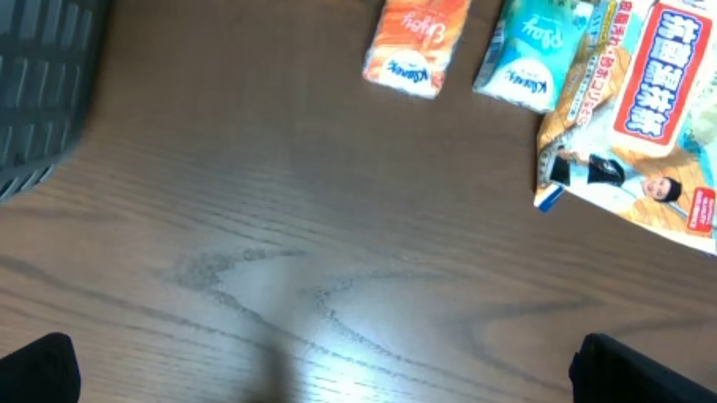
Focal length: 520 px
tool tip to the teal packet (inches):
12.0
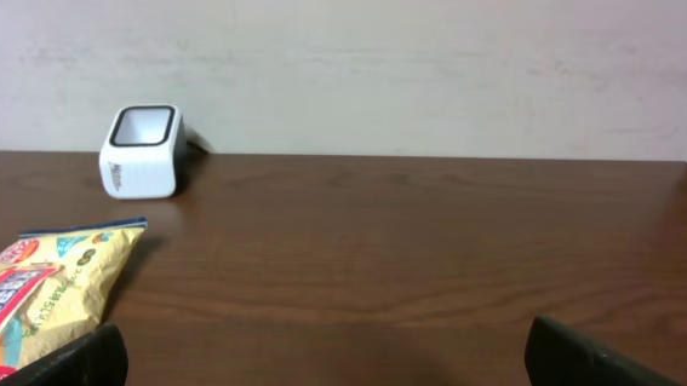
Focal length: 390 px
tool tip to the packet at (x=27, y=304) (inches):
11.8
